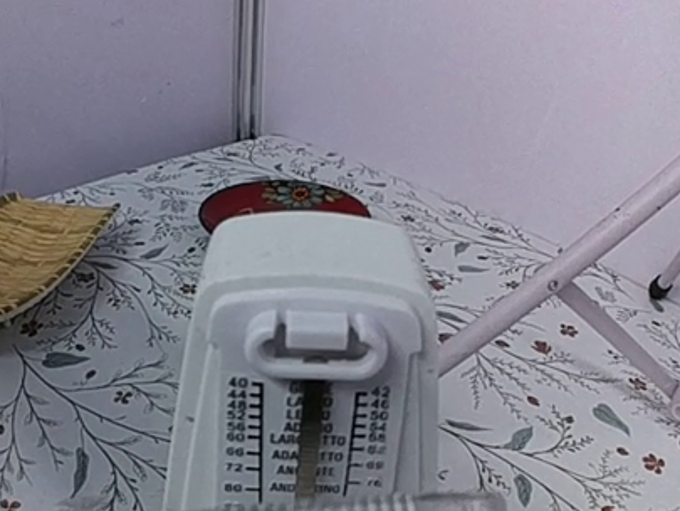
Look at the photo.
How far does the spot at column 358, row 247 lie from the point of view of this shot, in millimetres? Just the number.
95
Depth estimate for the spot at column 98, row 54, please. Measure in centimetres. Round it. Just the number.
62
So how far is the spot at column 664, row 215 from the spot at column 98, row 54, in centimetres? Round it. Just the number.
64
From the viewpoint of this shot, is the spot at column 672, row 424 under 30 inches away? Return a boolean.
True
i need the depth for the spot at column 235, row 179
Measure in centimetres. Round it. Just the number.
64
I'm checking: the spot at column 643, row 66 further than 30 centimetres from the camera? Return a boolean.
True
